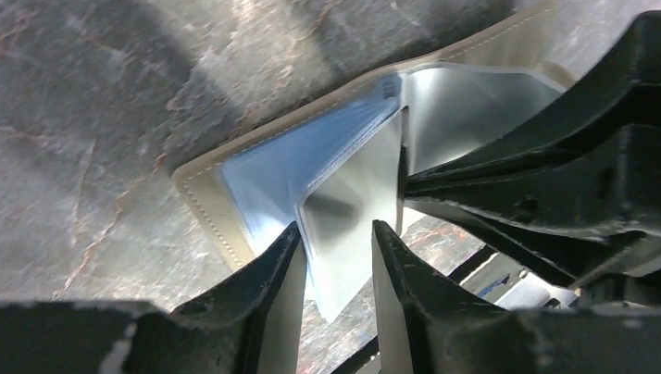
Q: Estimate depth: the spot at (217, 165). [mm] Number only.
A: 129
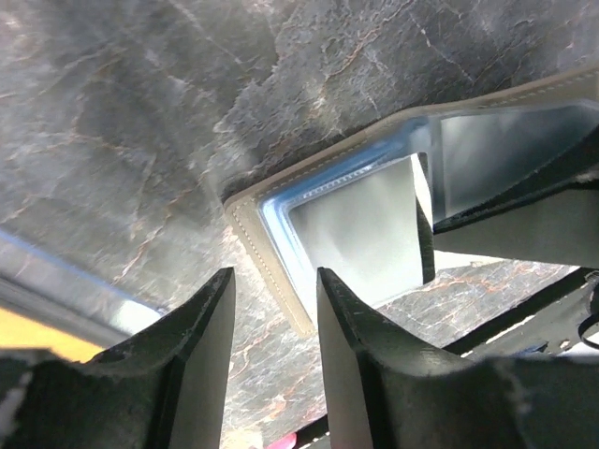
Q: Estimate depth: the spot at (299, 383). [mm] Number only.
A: 261
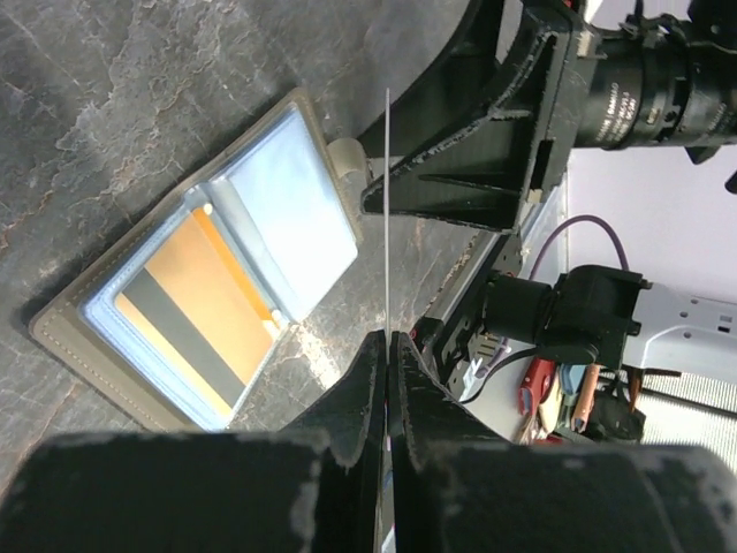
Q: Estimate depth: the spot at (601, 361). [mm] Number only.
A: 425
